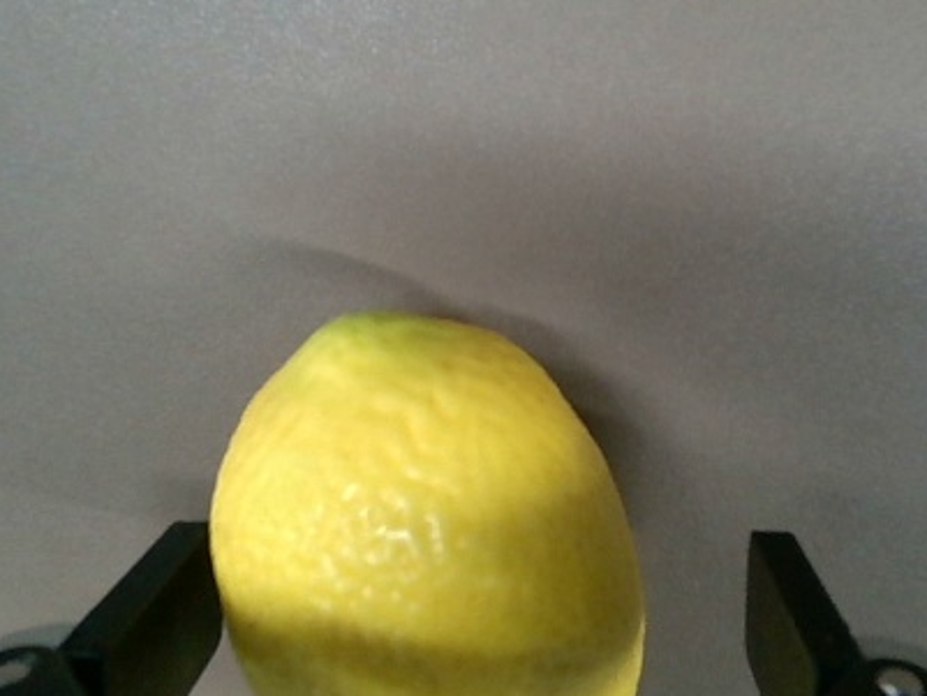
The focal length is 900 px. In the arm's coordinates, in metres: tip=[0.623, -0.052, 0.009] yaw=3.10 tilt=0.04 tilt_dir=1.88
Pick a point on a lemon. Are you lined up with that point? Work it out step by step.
Lemon: pixel (426, 544)
Spot straight below the gripper: (485, 573)
Error right in the image ≈ -0.005 m
Error up in the image ≈ 0.026 m
Image right, in the arm's axes = (cos(yaw), sin(yaw)) = (cos(3.10), sin(3.10)) = (-0.999, 0.042)
Image up, in the arm's axes = (-sin(yaw), cos(yaw)) = (-0.042, -0.999)
Move = error right × image right + error up × image up = -0.005 × (-0.999, 0.042) + 0.026 × (-0.042, -0.999) = (0.004, -0.026) m
Target = tip + move = (0.623, -0.052) + (0.004, -0.026) = (0.627, -0.078) m
Distance to move = √(0.004² + (-0.026)²) = 0.026 m
Lined up (within 0.02 m)? 0.026 ≥ 0.02, so no
